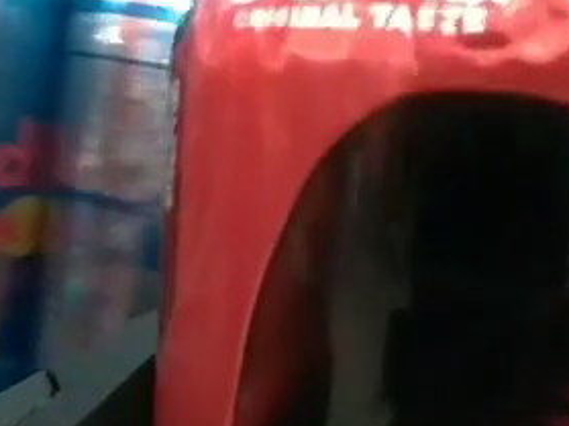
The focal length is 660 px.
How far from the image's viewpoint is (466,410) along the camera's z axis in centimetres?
6.0

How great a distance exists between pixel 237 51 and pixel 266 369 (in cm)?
3.0

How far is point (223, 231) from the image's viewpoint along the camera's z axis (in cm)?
6.4

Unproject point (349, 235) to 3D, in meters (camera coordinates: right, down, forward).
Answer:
(0.006, 0.002, 0.060)

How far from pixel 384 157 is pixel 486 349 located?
2.0cm

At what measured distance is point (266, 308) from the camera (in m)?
0.063

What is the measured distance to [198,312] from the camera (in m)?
0.066

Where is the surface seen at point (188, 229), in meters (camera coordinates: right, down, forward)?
(-0.009, 0.002, 0.067)

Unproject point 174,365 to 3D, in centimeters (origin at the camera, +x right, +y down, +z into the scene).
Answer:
(-1.1, 1.6, 6.9)

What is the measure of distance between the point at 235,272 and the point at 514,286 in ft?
0.085

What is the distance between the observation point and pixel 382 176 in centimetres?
5.8

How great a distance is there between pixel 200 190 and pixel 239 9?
1.8cm

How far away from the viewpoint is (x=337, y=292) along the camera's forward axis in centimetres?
6.1

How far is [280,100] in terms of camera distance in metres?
0.060

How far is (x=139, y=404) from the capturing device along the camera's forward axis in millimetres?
76

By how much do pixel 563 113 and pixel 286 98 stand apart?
0.024 m

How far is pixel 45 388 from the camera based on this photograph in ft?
0.243
